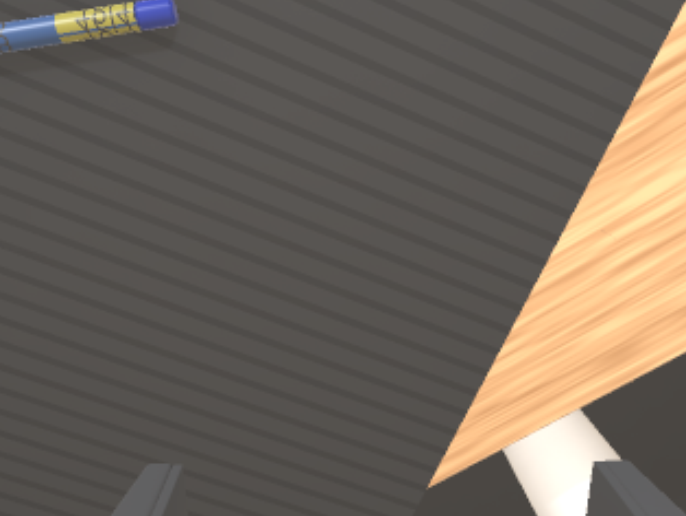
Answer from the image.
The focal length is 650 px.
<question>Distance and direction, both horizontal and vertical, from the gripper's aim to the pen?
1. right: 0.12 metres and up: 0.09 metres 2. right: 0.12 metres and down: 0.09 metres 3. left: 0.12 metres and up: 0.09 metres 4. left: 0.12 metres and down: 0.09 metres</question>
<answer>3</answer>
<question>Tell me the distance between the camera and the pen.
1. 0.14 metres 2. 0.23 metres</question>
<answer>2</answer>
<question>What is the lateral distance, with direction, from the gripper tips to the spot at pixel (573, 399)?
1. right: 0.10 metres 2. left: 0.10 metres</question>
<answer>1</answer>
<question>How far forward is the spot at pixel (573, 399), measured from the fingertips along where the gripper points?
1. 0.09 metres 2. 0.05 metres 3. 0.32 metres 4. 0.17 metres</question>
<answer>4</answer>
